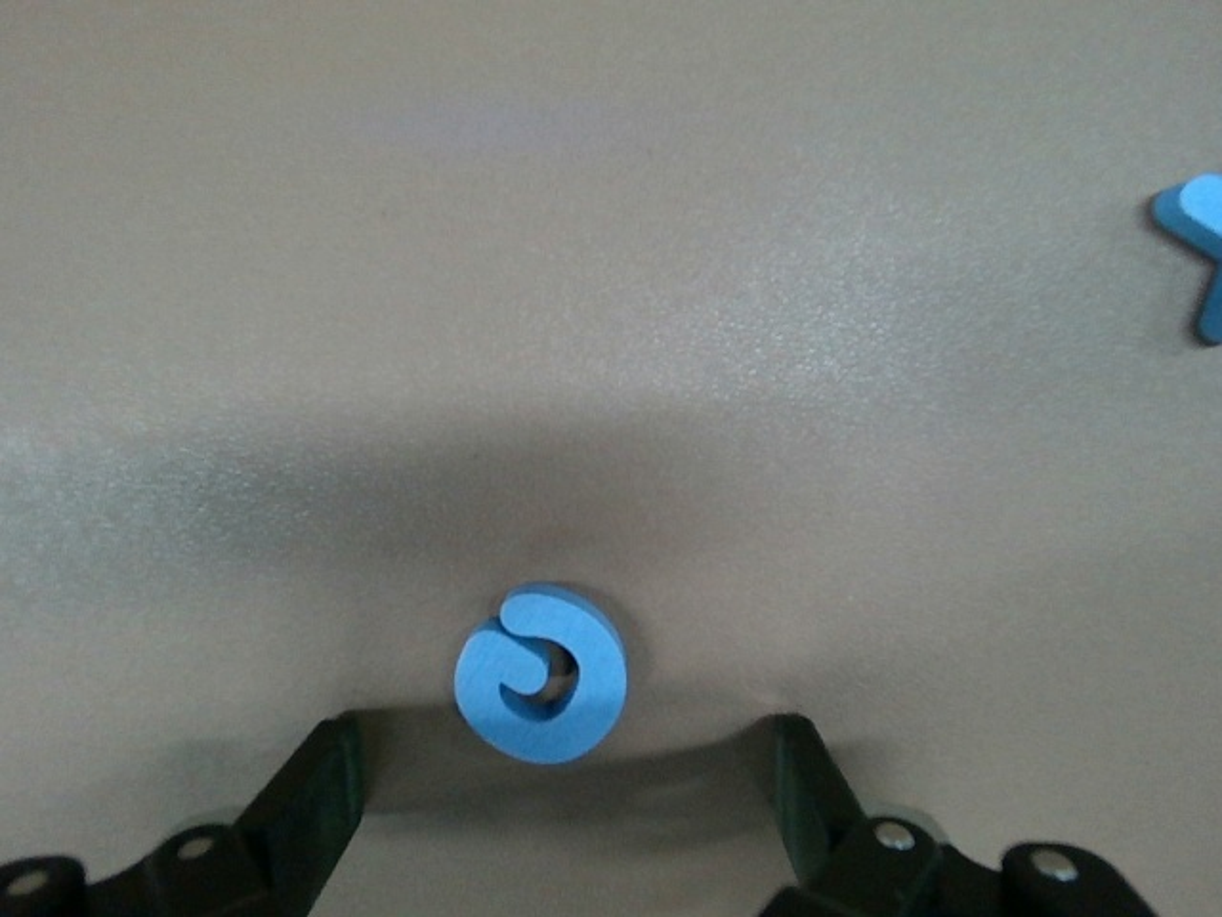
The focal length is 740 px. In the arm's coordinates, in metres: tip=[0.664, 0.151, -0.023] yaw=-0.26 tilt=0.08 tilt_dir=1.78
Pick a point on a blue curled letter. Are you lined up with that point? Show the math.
Blue curled letter: pixel (503, 660)
Spot straight below the gripper: (566, 730)
Offset right in the picture ≈ -0.009 m
Offset up in the picture ≈ 0.023 m
Picture right, in the arm's axes = (cos(yaw), sin(yaw)) = (cos(-0.26), sin(-0.26)) = (0.966, -0.257)
Picture up, in the arm's axes = (-sin(yaw), cos(yaw)) = (0.257, 0.966)
Move = offset right × picture right + offset up × picture up = -0.009 × (0.966, -0.257) + 0.023 × (0.257, 0.966) = (-0.003, 0.025) m
New position = tip + move = (0.664, 0.151) + (-0.003, 0.025) = (0.661, 0.176) m
Distance to move = √((-0.003)² + 0.025²) = 0.025 m
Lined up (within 0.02 m)? 0.025 ≥ 0.02, so no
